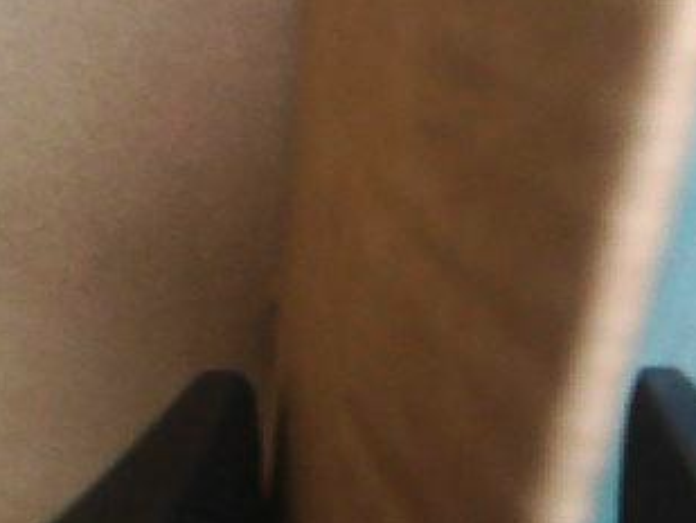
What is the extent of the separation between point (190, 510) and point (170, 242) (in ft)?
0.186

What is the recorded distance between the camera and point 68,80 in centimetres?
13.8

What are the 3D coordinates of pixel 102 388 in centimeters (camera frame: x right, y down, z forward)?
(-3.2, 1.7, 15.2)

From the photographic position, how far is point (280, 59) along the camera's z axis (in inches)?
5.40

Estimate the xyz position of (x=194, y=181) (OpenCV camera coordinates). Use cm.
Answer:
(-1.9, -1.0, 14.3)

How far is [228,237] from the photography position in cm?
14.5

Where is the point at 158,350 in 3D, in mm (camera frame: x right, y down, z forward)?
(-25, 12, 150)

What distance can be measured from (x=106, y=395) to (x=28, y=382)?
0.034 ft

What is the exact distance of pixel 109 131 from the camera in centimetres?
14.1

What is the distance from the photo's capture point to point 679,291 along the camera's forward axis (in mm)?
152

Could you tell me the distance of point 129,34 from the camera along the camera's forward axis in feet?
0.448

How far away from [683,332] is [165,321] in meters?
0.071

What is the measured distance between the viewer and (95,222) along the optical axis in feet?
0.474

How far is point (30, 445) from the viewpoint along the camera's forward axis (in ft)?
0.509

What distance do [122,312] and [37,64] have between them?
0.034 meters

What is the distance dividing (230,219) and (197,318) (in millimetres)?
14

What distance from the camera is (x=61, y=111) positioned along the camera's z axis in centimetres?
14.0
